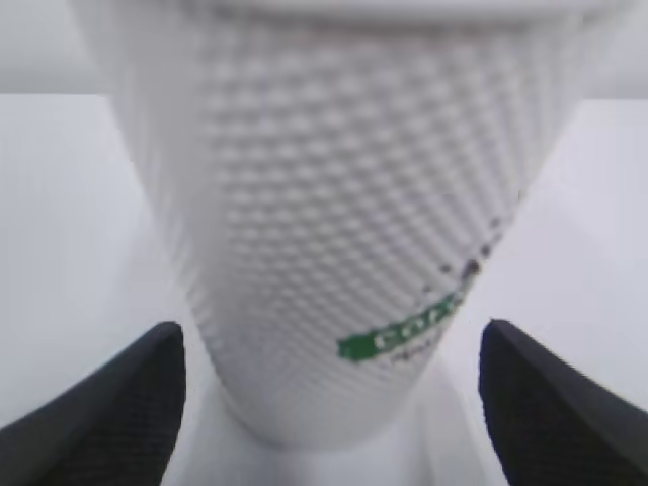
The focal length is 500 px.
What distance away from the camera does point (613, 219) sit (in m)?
0.19

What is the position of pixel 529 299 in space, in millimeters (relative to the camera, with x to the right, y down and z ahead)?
(65, 23, 158)

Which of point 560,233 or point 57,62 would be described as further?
point 57,62

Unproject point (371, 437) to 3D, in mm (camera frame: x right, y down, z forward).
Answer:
(12, 52, 123)

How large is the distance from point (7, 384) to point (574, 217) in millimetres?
192

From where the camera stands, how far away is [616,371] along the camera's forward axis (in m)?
0.14

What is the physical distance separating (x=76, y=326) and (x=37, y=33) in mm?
181

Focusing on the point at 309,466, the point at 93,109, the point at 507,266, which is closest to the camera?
the point at 309,466

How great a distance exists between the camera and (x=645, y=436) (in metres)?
0.07

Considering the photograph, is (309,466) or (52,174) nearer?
(309,466)

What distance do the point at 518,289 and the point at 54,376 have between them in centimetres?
13.7

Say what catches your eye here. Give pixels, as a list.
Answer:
- paper cup (344, 244)

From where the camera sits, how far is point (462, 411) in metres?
0.13

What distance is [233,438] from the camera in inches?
4.77

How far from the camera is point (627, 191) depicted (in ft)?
0.68

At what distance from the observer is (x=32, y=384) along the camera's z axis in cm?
12.7

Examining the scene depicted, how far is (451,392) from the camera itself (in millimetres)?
133

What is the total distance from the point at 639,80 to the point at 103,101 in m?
0.30
